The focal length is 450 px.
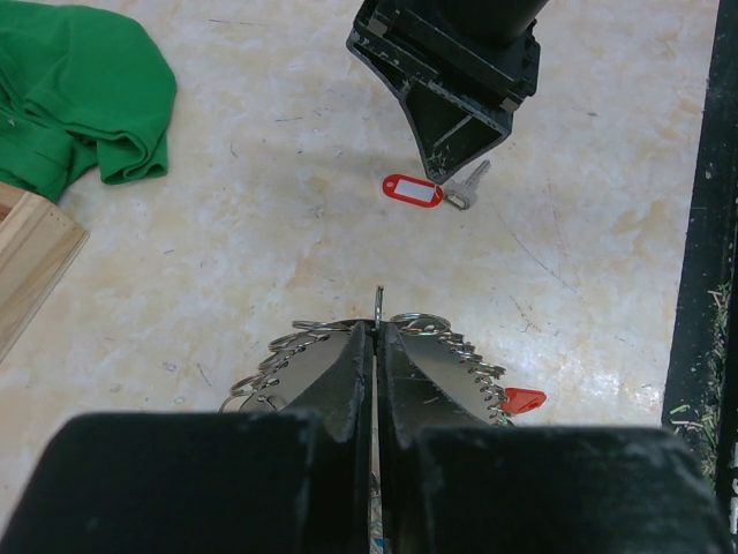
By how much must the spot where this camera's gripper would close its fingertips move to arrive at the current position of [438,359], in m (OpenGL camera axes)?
(0.023, -0.012, -0.021)

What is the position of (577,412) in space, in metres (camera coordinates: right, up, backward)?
(0.127, -0.084, -0.280)

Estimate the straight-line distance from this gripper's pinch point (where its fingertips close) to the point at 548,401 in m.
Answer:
0.183

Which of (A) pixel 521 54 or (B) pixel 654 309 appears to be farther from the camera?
(B) pixel 654 309

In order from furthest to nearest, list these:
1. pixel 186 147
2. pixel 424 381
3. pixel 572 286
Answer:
pixel 186 147
pixel 572 286
pixel 424 381

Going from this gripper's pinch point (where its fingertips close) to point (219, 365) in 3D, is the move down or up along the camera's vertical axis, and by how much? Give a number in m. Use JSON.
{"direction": "down", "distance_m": 0.040}

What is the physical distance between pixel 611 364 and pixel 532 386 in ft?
0.180

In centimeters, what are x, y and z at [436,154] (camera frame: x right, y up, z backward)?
(4.0, 8.0, -29.2)

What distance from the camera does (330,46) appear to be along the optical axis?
0.430 metres

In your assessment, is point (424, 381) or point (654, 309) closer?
point (424, 381)

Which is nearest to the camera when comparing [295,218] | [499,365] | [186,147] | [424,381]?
[424,381]

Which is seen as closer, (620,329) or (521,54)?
(521,54)

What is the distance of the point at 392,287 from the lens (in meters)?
0.322

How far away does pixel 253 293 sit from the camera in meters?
0.327

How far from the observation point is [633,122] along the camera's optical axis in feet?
1.219

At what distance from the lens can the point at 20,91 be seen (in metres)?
0.380

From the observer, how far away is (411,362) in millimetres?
110

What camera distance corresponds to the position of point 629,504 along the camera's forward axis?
0.099ft

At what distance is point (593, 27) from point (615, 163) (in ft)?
0.526

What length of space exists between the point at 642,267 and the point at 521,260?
3.34 inches

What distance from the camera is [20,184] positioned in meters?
0.353

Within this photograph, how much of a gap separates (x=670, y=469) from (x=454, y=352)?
0.143 m

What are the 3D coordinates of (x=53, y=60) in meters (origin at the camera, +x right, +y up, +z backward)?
(-0.288, 0.194, -0.399)

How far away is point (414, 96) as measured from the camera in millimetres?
258

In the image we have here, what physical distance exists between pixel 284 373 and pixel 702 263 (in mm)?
319

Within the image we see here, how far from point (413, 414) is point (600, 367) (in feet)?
0.842

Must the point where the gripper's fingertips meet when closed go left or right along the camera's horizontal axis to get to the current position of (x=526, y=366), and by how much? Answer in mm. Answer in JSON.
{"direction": "right", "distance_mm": 98}
